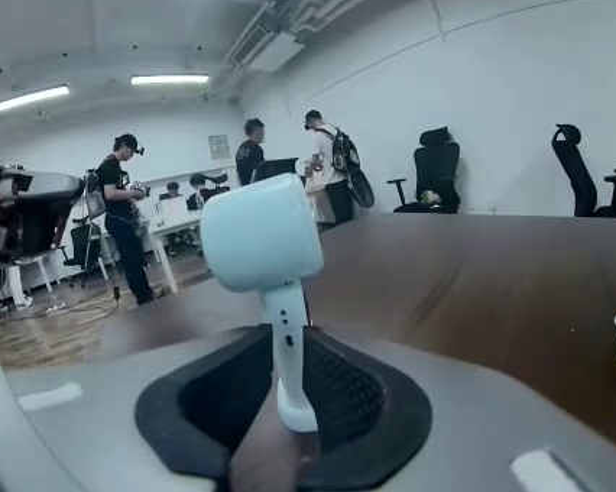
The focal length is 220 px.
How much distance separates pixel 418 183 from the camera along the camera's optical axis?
2.125 m

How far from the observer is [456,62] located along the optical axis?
1.474 metres

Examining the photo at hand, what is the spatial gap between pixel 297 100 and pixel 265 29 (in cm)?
129.4

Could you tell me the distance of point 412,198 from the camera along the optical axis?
2.435 metres

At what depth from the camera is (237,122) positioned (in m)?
4.415

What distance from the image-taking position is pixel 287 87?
319.2cm

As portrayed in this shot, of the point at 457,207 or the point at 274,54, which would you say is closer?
the point at 457,207

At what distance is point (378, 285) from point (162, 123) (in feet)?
16.338

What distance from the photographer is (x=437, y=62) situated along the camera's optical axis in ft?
5.240

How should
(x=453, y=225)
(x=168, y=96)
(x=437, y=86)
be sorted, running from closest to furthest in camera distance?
(x=453, y=225) → (x=437, y=86) → (x=168, y=96)

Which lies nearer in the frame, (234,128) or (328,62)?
(328,62)

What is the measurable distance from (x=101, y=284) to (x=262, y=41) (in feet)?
13.943

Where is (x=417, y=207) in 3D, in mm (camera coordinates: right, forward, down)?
(1058, 1988, -349)

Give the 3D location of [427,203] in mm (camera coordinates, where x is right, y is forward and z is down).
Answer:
(1170, 1983, -391)

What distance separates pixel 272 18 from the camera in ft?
6.432

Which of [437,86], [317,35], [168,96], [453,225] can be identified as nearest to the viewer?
[453,225]

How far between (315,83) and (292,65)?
672mm

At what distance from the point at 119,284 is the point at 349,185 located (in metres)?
3.375

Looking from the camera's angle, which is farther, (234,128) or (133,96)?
(234,128)

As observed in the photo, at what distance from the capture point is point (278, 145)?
391.3cm

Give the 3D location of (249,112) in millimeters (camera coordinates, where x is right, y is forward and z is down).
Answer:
(-1294, 4236, -3001)

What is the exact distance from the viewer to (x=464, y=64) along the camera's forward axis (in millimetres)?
1426

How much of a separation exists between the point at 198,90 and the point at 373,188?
12.855 ft
